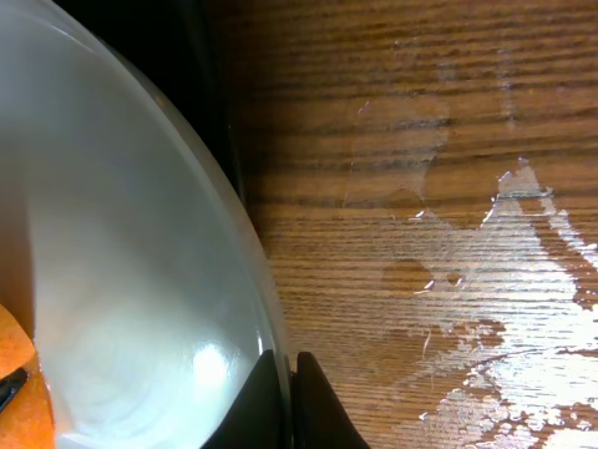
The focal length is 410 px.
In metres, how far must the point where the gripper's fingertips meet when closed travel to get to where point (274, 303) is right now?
0.029

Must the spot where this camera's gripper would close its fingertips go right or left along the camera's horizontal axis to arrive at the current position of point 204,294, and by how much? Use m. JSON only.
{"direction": "left", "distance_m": 0.024}

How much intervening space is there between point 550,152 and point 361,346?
74 millimetres

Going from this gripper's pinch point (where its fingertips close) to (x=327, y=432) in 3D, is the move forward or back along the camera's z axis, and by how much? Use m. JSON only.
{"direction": "back", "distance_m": 0.036}

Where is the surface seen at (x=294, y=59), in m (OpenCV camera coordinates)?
(-0.001, -0.041, 0.099)

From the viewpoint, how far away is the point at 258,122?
0.350 ft

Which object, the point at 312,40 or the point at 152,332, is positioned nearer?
the point at 312,40

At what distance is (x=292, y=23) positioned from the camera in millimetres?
96

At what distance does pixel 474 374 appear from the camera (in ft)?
0.402

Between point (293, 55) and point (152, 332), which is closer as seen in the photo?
point (293, 55)

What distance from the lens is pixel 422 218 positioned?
0.108m

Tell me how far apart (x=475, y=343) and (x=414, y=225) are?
0.041 meters

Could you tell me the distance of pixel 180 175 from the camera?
107mm

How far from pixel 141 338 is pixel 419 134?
10.2 cm

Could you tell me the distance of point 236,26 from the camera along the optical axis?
99mm

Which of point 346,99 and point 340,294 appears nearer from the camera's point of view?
point 346,99

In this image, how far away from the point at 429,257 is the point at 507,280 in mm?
21

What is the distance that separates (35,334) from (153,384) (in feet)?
0.158

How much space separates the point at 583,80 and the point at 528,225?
35mm

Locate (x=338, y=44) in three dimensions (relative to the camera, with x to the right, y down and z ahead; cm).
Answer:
(0.9, -4.3, 9.6)

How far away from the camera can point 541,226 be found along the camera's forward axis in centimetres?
10.3

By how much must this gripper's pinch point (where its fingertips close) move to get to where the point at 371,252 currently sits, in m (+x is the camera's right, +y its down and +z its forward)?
(0.023, -0.027, 0.019)

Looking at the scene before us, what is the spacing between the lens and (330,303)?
123 mm

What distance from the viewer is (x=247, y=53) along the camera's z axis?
0.331 ft

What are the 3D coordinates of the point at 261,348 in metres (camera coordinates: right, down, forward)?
(-0.011, 0.035, 0.115)
